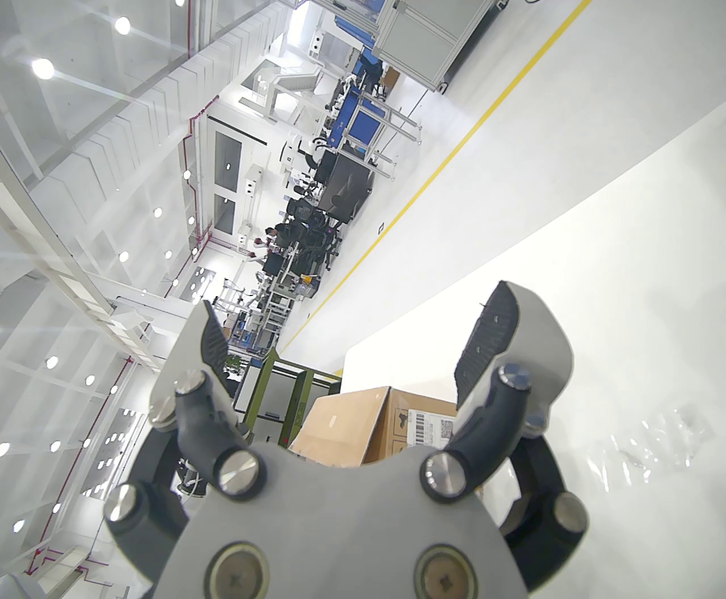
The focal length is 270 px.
Quick one: depth of pixel <577, 21>?
1: 135 cm
2: 91 cm
Answer: 1: 135 cm
How far does the camera sit from pixel <620, 467>?
1: 50 cm
2: 23 cm
Answer: 2: 23 cm
camera to pixel <245, 405> distance pls
1: 838 cm
2: 191 cm
3: 1755 cm
4: 400 cm
Answer: 2: 191 cm
Say which is more distant from the camera: pixel <452, 319> or pixel <337, 266>.
1: pixel <337, 266>
2: pixel <452, 319>
Answer: 1: pixel <337, 266>
Need depth of pixel <425, 98> from the camera.
1: 334 cm
2: 565 cm
Answer: 1: 334 cm
If I drew a straight line from pixel <577, 21> to pixel <620, 467>, how long would it be?
1: 230 cm
2: 124 cm
3: 786 cm
4: 425 cm
Answer: 1: 230 cm
